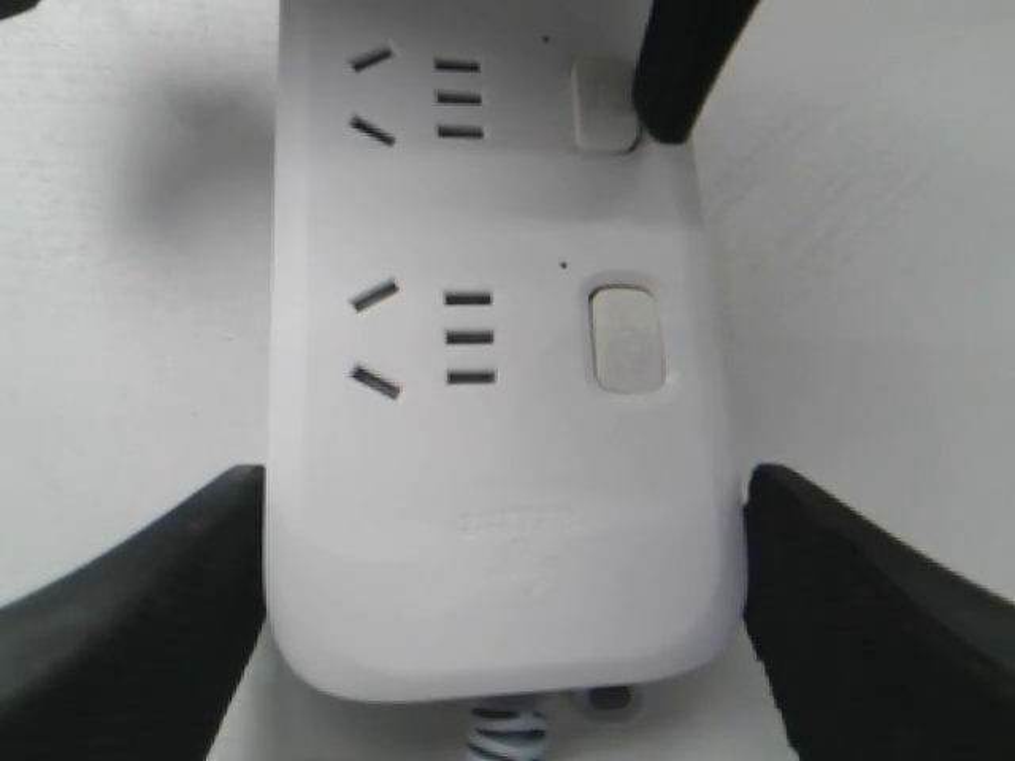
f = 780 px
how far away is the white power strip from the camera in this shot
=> approx. 11.5 centimetres
